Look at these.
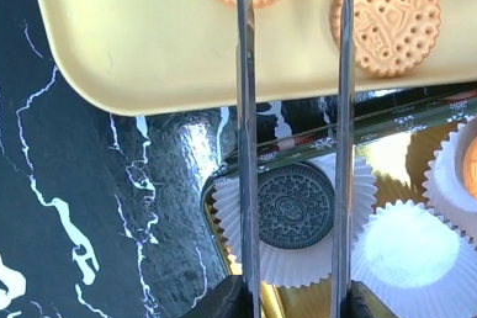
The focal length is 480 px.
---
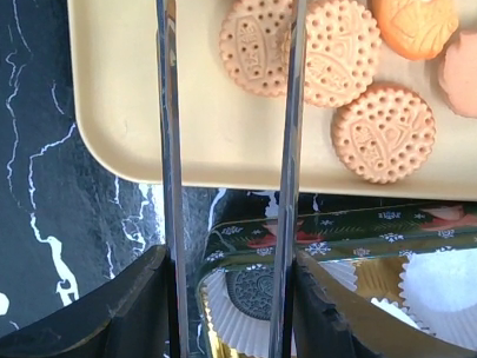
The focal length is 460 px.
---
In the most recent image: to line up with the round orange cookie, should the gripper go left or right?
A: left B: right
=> B: right
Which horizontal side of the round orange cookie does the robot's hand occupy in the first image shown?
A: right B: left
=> B: left
